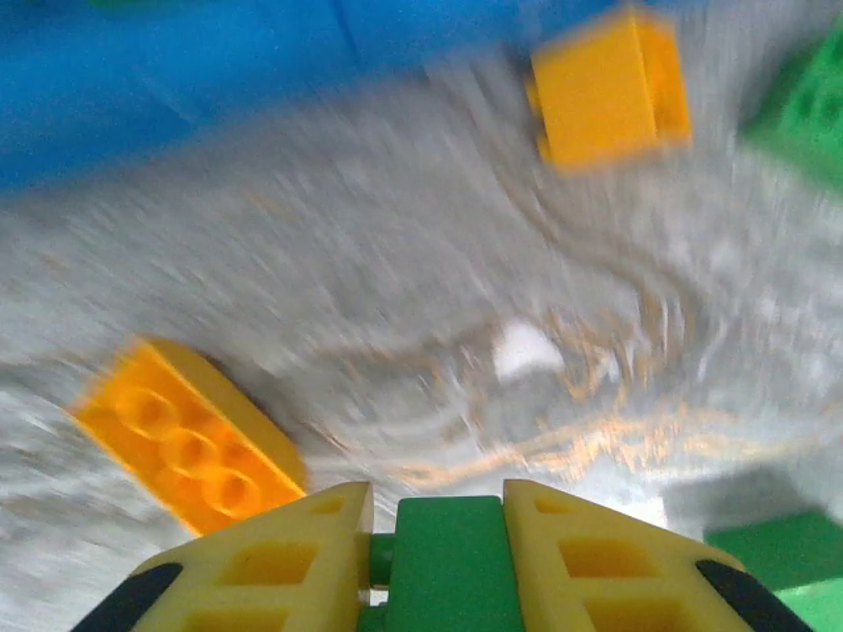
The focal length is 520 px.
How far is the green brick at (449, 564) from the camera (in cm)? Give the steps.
Actual span ~ 1.7 cm
Edges: (391, 564), (511, 564)
Span in pixels = 511 - 391 = 120 px
Depth = focal length * actual span / span in pixels = 520 * 1.7 / 120 = 7.4 cm
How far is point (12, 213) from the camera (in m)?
0.161
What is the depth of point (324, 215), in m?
0.160
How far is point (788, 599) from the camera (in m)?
0.136
